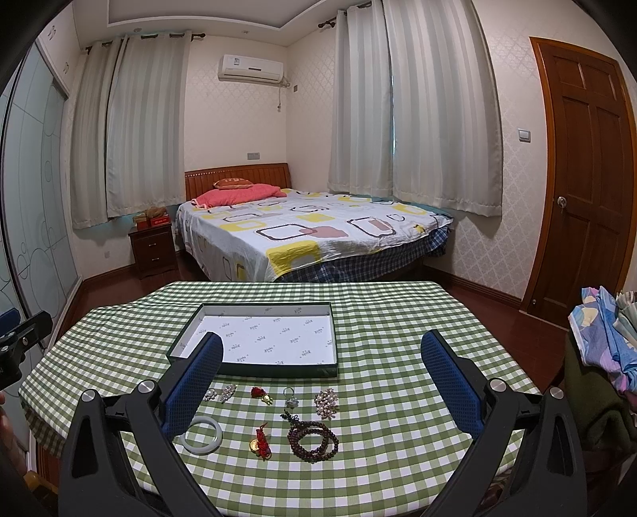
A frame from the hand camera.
Between the surface at (480, 100) and the surface at (296, 141), what's the distance (feet)?
8 ft
What margin of depth does the surface at (278, 78) have over the surface at (509, 312) (feet)?
4 ft
Is the distance from the camera to the surface at (480, 100) greater than the distance to the surface at (296, 141)? (yes/no)
no
how far the surface at (489, 184) from the surface at (509, 312)
Give it in feet.
3 ft
What's the depth of the surface at (489, 184) in this frame (feet)?
4 ft
What depth does the camera see the surface at (438, 229) at (feet)?
5 ft
